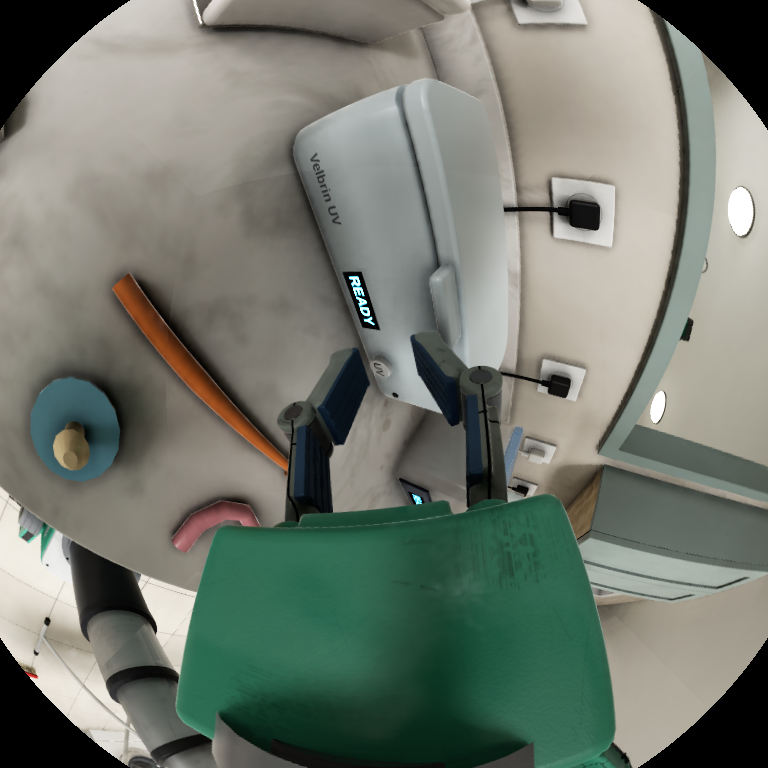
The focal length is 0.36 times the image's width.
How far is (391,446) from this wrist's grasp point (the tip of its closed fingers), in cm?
18.3

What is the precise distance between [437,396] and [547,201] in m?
0.340

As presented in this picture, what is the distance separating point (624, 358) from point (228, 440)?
52.0 cm

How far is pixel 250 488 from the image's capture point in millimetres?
154

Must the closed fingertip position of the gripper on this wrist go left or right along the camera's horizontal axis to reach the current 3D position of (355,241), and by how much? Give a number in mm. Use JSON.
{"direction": "left", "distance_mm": 18}

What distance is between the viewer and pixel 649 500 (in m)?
0.389

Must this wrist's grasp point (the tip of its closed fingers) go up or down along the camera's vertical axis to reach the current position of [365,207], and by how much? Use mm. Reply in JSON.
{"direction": "up", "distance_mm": 83}

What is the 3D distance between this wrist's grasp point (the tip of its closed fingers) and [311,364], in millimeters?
70

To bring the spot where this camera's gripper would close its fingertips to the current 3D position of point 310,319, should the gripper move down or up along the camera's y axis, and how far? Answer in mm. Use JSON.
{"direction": "up", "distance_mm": 34}

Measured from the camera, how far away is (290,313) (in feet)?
0.500

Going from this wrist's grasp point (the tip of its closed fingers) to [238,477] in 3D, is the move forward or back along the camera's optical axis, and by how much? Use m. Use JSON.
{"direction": "forward", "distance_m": 0.018}

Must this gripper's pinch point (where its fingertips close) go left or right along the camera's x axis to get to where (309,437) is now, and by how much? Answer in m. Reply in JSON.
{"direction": "left", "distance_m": 0.028}

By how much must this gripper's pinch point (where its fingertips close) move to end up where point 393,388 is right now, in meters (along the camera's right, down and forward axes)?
(0.005, 0.010, 0.102)

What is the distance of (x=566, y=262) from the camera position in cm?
30.2

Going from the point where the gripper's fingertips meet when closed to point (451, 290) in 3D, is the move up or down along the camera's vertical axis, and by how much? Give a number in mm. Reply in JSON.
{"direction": "up", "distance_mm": 39}

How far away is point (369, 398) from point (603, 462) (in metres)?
0.621

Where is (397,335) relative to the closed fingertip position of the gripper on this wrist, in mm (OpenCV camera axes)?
(6, -26, 53)

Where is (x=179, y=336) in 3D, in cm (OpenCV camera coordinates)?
(-9.4, -2.2, 10.2)

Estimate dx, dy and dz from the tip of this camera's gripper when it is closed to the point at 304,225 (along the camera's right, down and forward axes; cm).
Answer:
(-4.9, -8.8, 1.4)

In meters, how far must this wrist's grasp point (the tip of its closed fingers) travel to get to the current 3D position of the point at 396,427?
0.175
